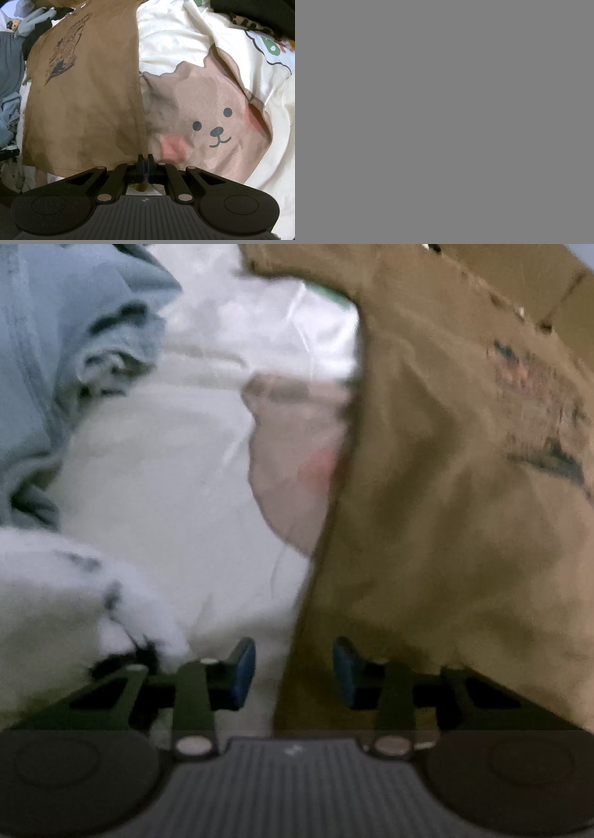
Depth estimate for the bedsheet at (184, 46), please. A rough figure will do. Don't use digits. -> one hundred sixty-seven millimetres
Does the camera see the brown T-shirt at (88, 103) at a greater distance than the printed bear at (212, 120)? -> yes
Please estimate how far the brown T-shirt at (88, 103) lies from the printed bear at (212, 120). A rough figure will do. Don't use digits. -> one hundred sixty-four millimetres
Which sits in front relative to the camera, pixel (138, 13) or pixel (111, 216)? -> pixel (111, 216)
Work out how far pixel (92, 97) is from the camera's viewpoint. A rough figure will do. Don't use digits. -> one hundred seventy-nine millimetres
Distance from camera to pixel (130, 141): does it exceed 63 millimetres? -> yes
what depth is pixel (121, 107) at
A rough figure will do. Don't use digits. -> one hundred sixty-five millimetres
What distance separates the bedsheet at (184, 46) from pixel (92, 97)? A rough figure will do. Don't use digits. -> one hundred fifty-one millimetres
